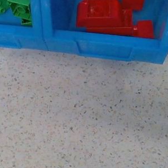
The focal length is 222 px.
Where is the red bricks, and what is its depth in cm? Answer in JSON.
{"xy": [107, 7], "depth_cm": 29.4}
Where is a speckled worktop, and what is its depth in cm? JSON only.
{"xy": [68, 120], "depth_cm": 29.4}
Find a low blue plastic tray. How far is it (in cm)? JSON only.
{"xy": [102, 46], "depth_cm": 27.2}
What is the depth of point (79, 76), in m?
0.31
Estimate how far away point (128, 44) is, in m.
0.26
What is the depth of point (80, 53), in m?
0.29
